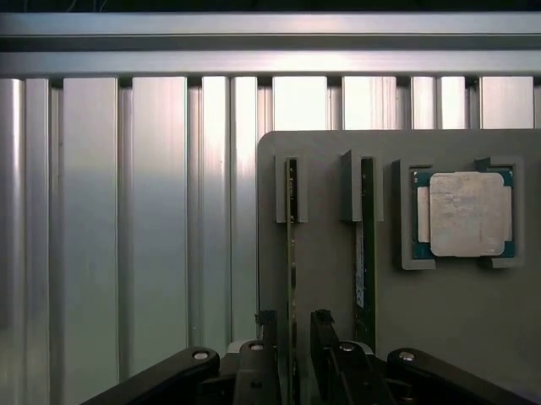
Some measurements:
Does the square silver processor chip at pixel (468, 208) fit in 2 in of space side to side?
yes
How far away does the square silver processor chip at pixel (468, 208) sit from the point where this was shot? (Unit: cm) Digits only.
16.8
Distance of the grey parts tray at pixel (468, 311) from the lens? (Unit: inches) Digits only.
7.1
